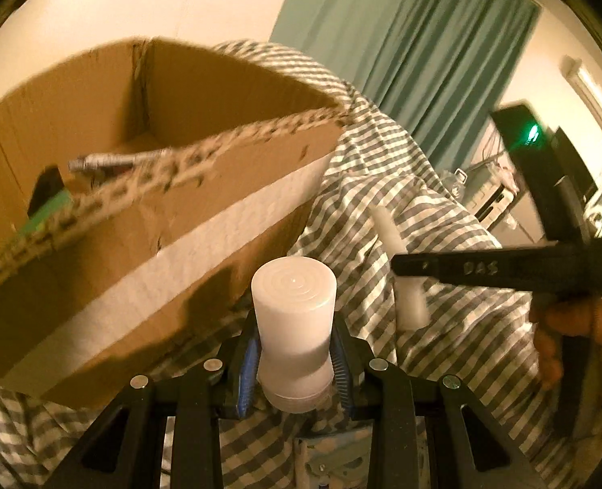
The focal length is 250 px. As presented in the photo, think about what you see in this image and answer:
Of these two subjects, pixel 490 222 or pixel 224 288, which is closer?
pixel 224 288

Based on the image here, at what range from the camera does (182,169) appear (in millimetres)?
61

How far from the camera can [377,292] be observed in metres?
0.23

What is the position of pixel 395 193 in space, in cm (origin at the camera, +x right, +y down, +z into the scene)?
(11.7, -6.3, 28.5)

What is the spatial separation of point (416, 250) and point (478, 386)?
6.23 inches

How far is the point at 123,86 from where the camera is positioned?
7.80 inches

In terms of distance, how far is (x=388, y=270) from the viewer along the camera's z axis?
0.25 metres

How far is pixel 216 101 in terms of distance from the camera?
0.17 m

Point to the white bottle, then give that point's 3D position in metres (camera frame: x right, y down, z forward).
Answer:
(293, 326), at (-0.003, 0.030, 0.086)

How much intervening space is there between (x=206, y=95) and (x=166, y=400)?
210 mm

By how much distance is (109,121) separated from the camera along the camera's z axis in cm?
21.4

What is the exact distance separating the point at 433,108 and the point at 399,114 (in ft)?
1.00

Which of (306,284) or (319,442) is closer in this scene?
(306,284)

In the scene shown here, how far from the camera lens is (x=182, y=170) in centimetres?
6.1

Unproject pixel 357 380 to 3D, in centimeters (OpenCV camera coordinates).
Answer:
(1.9, 4.3, 6.9)

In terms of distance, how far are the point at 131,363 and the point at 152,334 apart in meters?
0.03

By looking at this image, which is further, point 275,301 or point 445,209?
point 445,209

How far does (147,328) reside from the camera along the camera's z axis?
9.6 cm
